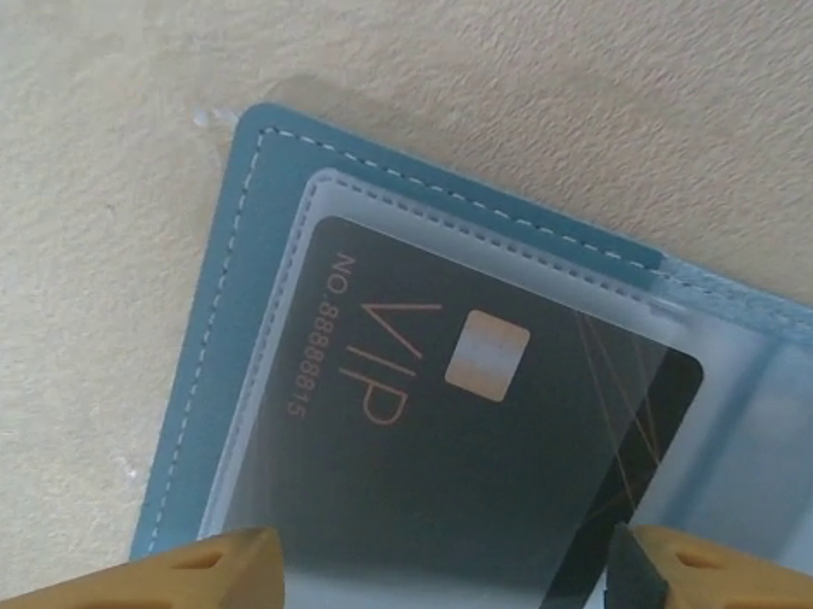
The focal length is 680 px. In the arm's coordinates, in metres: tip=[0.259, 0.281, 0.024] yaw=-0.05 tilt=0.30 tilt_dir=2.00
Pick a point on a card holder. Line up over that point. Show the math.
Card holder: pixel (511, 330)
Spot straight below the gripper: (457, 530)
Gap right in the picture ≈ 0.007 m
Gap up in the picture ≈ 0.030 m
Picture right, in the arm's axes = (cos(yaw), sin(yaw)) = (cos(-0.05), sin(-0.05)) = (0.999, -0.050)
Picture up, in the arm's axes = (-sin(yaw), cos(yaw)) = (0.050, 0.999)
Move = gap right × picture right + gap up × picture up = 0.007 × (0.999, -0.050) + 0.030 × (0.050, 0.999) = (0.008, 0.030) m
Goal = tip + move = (0.259, 0.281) + (0.008, 0.030) = (0.267, 0.311) m
Distance to move = √(0.008² + 0.030²) = 0.031 m
Lined up to begin with (within 0.02 m)? 0.031 ≥ 0.02, so no
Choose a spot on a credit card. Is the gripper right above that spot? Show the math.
Credit card: pixel (461, 430)
Spot straight below the gripper: (457, 530)
Gap right in the picture ≈ 0.000 m
Gap up in the picture ≈ 0.016 m
Picture right, in the arm's axes = (cos(yaw), sin(yaw)) = (cos(-0.05), sin(-0.05)) = (0.999, -0.050)
Picture up, in the arm's axes = (-sin(yaw), cos(yaw)) = (0.050, 0.999)
Move = gap right × picture right + gap up × picture up = 0.000 × (0.999, -0.050) + 0.016 × (0.050, 0.999) = (0.001, 0.016) m
Goal = tip + move = (0.259, 0.281) + (0.001, 0.016) = (0.260, 0.297) m
Distance to move = √(0.001² + 0.016²) = 0.016 m
Lined up (within 0.02 m)? 0.016 < 0.02, so yes
